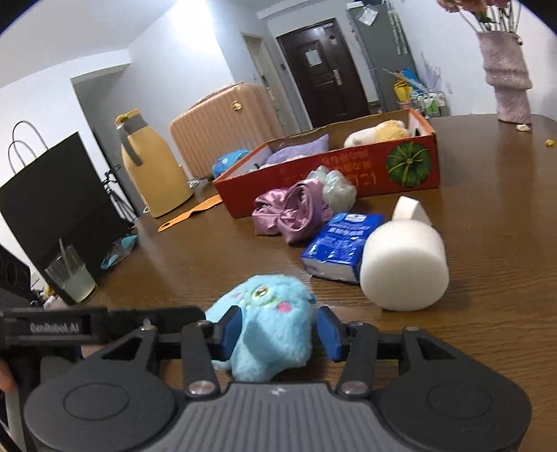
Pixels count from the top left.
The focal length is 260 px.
pixel column 148, row 50 compared to pixel column 259, row 141, nearer: Pixel column 259, row 141
further back: pixel column 419, row 394 or pixel column 147, row 54: Pixel column 147, row 54
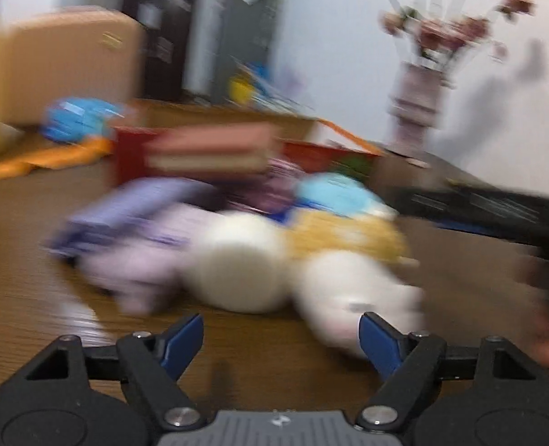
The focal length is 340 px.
pixel column 226, row 158 compared to pixel column 183, row 59, nearer: Pixel column 226, row 158
further back: pixel column 417, row 127 or pixel column 73, row 128: Pixel column 417, row 127
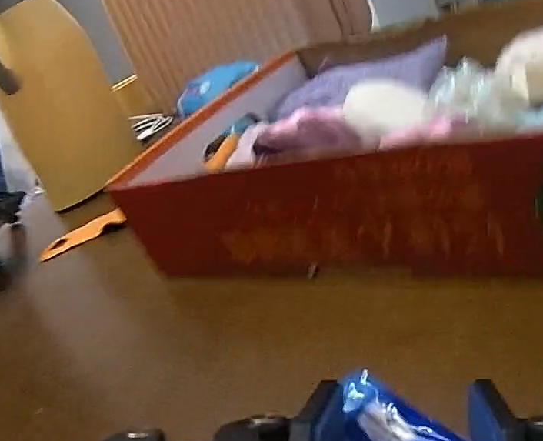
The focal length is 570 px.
pixel column 386, row 299 compared to pixel column 393, row 52, nearer: Pixel column 386, row 299
further back: pixel column 43, row 397 or pixel column 314, row 178: Pixel column 43, row 397
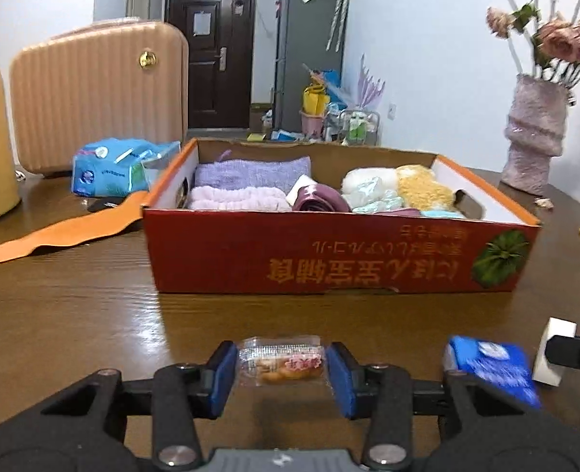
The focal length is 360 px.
pixel column 231, row 26 compared to pixel column 489, row 226, nearer: Pixel column 489, row 226
further back: pixel column 332, row 170 or pixel column 43, row 318: Pixel column 332, row 170
